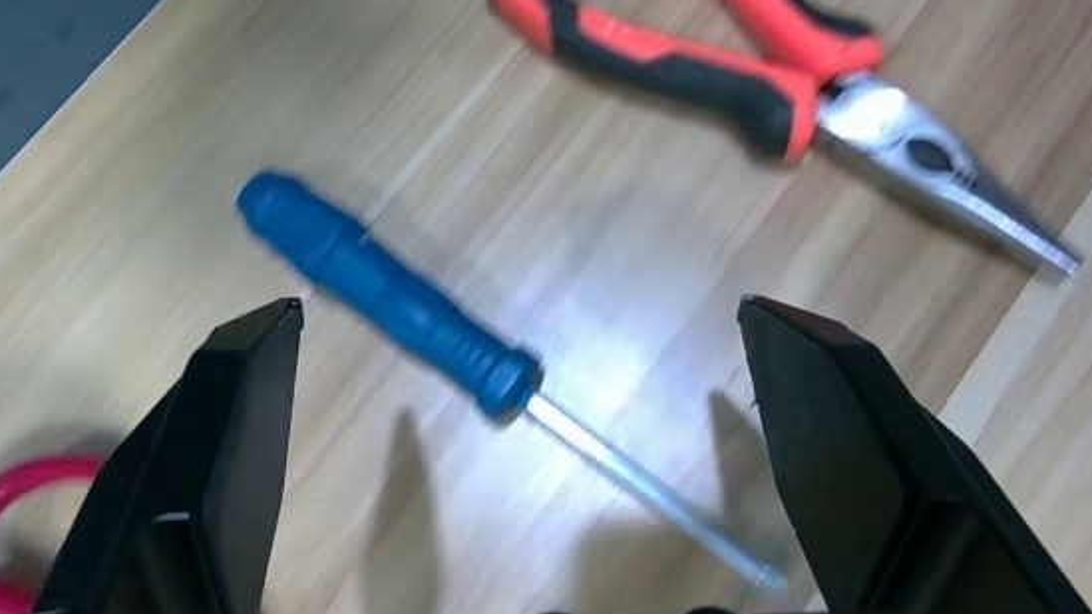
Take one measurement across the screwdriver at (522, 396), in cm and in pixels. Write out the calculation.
Actual size ≈ 16.2 cm
Opposite edges: (247, 183), (772, 589)
Apparent size = √((772 − 247)² + (589 − 183)²) = 664 px
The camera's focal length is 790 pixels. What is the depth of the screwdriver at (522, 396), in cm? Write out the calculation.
Distance from the camera = focal length × actual size / apparent size = 790 × 16.2 / 664 = 19.3 cm
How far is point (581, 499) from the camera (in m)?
0.199
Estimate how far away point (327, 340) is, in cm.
22.3
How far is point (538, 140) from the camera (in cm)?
22.5
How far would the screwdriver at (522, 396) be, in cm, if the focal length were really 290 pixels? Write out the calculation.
Distance from the camera = focal length × actual size / apparent size = 290 × 16.2 / 664 = 7.1 cm
